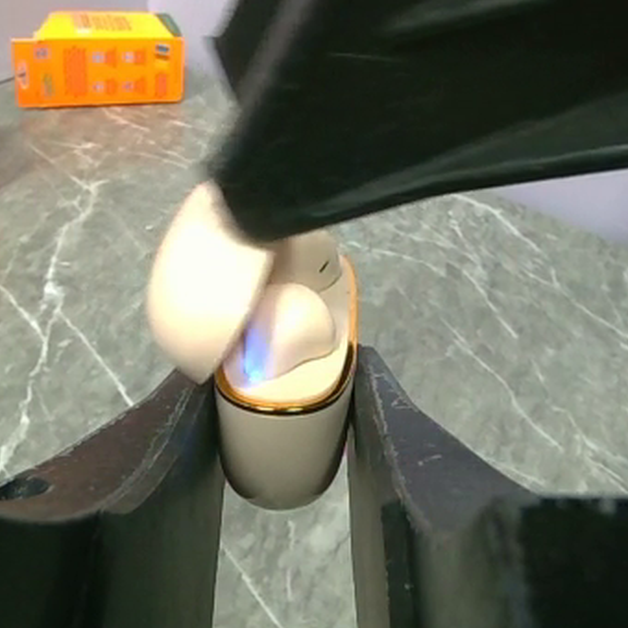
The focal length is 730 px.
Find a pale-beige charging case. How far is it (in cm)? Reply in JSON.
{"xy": [233, 298], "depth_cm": 11.0}
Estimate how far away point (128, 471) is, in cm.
8.2
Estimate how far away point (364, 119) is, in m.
0.095
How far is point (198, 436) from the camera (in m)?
0.106
